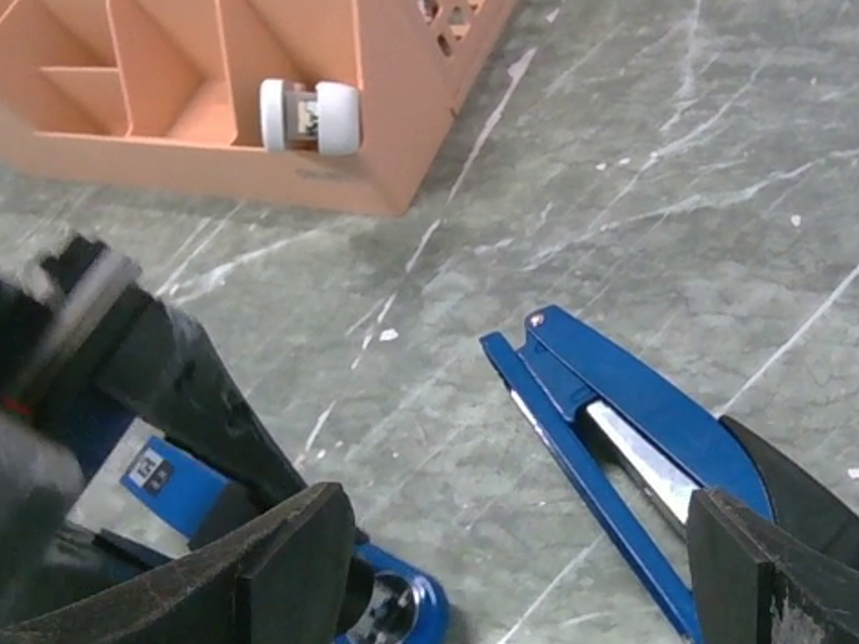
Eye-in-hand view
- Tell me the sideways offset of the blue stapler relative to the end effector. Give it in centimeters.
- right 2.0cm
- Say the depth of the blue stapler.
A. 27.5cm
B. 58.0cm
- A
